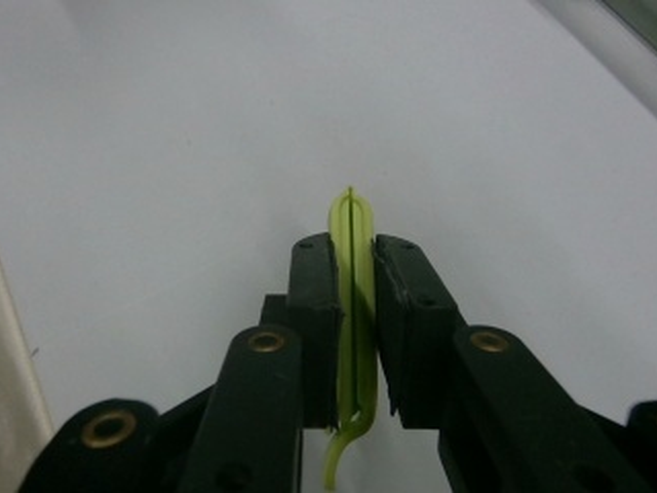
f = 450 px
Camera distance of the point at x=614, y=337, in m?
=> Somewhere near 0.130 m.
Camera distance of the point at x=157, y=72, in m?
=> Somewhere near 0.161 m.
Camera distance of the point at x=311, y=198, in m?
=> Somewhere near 0.144 m.
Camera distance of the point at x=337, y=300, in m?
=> Somewhere near 0.075 m.
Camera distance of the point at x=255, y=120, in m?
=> Somewhere near 0.154 m.
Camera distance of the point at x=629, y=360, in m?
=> Somewhere near 0.127 m.
